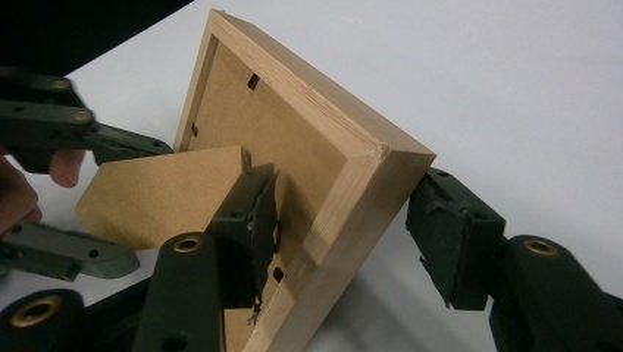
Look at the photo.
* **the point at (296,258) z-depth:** 8.1 cm
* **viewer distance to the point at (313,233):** 7.8 cm
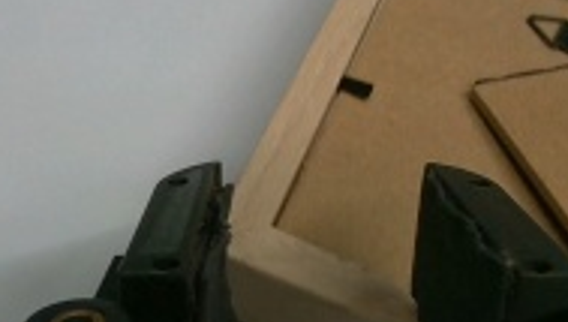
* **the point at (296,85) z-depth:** 13.6 cm
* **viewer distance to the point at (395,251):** 12.1 cm
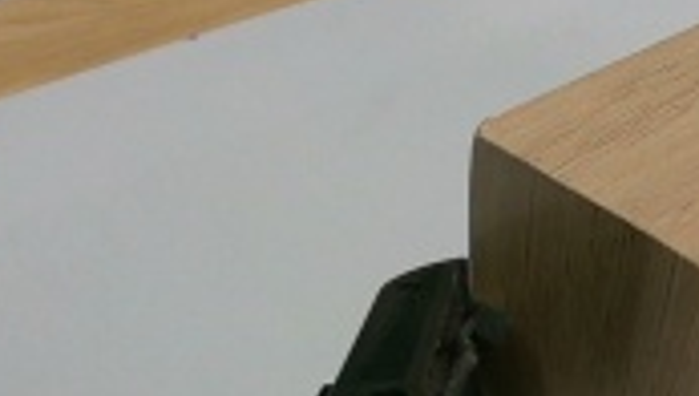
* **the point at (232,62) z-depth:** 33.8 cm
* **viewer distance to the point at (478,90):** 32.3 cm
